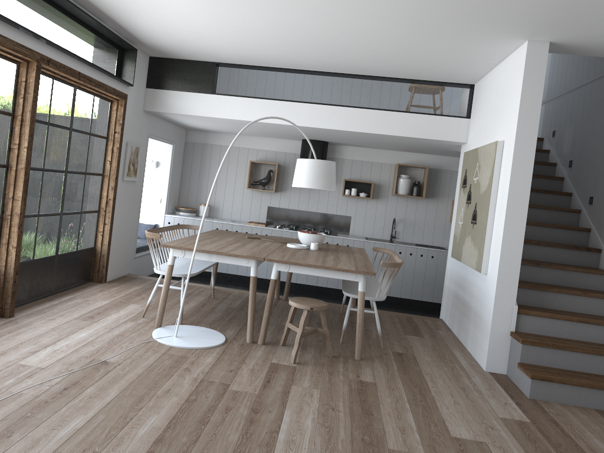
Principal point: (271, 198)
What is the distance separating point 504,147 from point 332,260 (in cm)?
185

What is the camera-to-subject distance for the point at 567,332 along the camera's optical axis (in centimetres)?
441

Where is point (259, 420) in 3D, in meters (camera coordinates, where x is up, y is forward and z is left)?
(-1.29, 3.03, 0.07)

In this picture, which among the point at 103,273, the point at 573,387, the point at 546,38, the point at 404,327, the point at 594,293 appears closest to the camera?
the point at 573,387

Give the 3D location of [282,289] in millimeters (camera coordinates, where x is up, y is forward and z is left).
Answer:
(-1359, 7803, -159)

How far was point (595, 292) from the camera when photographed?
467 centimetres

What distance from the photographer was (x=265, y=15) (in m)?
4.56

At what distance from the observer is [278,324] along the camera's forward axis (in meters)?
5.24

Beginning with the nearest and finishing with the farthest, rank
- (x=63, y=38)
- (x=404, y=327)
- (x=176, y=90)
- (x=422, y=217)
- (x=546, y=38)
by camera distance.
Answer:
(x=546, y=38) < (x=63, y=38) < (x=404, y=327) < (x=176, y=90) < (x=422, y=217)

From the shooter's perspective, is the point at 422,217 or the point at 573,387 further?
the point at 422,217

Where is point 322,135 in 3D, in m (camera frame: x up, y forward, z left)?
(0.87, 7.27, -0.70)

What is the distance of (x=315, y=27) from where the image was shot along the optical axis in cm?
474

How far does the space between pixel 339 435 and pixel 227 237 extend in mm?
3085

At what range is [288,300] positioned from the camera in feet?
21.0

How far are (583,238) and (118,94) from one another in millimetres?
5264

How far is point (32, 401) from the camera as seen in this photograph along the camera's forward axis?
2.93 metres

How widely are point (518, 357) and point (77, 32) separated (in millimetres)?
4995

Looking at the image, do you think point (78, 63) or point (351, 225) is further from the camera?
point (351, 225)

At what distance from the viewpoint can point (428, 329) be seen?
5.76 meters

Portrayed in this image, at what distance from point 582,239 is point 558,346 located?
69.0 inches

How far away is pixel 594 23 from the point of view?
388cm

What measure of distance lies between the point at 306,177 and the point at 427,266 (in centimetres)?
330

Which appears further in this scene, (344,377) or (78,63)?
(78,63)
